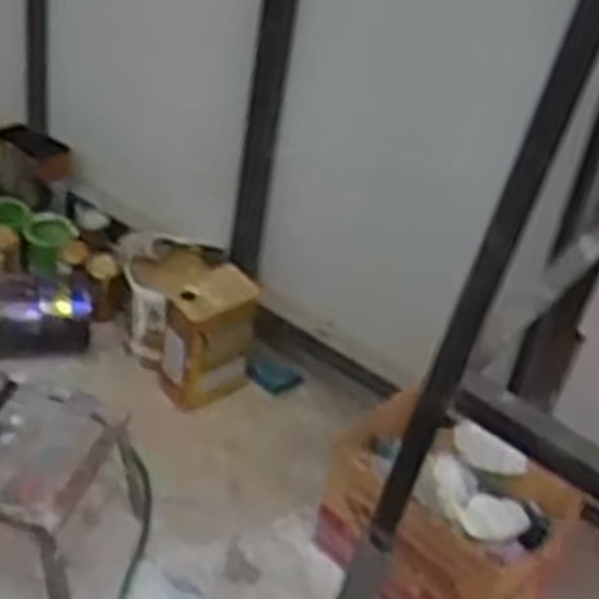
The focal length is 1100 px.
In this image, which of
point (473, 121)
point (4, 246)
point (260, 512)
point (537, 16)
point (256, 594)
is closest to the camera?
point (537, 16)

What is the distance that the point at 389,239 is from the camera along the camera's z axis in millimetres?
1846

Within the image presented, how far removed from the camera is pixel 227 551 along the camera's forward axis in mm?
1856

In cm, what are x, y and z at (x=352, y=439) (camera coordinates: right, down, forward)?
(8.2, 22.4, 182.1)

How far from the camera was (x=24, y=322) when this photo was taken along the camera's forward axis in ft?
6.96

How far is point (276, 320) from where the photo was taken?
2.22 meters

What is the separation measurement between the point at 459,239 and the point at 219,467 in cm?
61.1

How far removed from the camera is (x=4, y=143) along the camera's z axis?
2.26 meters

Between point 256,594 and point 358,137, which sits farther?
point 256,594

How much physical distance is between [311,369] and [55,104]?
2.424ft

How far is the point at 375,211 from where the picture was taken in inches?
69.89

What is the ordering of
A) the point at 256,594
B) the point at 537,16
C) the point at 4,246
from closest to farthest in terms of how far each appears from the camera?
1. the point at 537,16
2. the point at 256,594
3. the point at 4,246

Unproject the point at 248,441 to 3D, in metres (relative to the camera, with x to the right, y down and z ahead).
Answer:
(-0.097, 0.265, 2.099)

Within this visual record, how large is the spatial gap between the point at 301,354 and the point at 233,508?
36.5 cm

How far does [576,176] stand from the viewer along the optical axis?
140.2 centimetres

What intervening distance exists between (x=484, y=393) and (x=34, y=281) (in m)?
1.06

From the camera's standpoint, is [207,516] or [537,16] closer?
[537,16]

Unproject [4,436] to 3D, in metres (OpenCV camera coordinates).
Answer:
(-0.469, 0.218, 1.742)

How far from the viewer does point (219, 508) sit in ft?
6.55

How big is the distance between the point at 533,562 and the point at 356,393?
569 mm

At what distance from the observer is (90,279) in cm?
221.9

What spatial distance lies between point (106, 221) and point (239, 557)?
83.0cm

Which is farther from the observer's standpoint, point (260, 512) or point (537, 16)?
point (260, 512)
